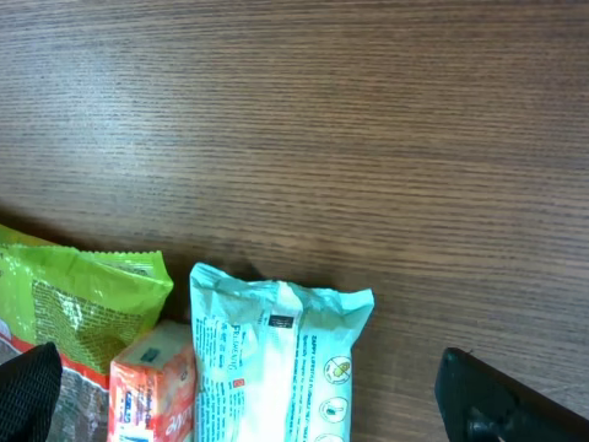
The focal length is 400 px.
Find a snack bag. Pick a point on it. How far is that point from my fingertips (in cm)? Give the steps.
Where the fingertips would meet: pixel (247, 366), depth ≈ 9.5 cm
Snack bag: pixel (151, 370), depth ≈ 16.1 cm
Ahead = object depth − fingertip depth = 16.1 − 9.5 = 6.6 cm
Right of the fingertips ≈ -3.9 cm
Down from the fingertips ≈ 2.6 cm
Total distance = √(ahead² + right² + down²) = √(6.6² + (-3.9)² + 2.6²) = 8.1 cm
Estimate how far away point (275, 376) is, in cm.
16.6
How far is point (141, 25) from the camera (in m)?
0.194
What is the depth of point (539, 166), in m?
0.162
